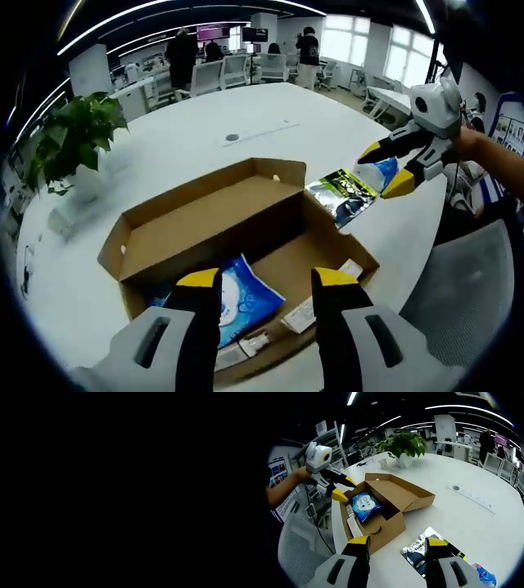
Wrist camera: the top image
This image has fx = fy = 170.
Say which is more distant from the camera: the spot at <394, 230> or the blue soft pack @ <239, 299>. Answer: the spot at <394, 230>
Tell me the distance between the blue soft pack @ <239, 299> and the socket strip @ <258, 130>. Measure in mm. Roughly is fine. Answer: 474 mm
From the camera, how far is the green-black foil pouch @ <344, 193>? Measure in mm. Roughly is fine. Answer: 358 mm
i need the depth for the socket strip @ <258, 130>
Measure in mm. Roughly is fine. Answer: 525 mm
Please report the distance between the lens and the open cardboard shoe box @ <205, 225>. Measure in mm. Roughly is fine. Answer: 220 mm
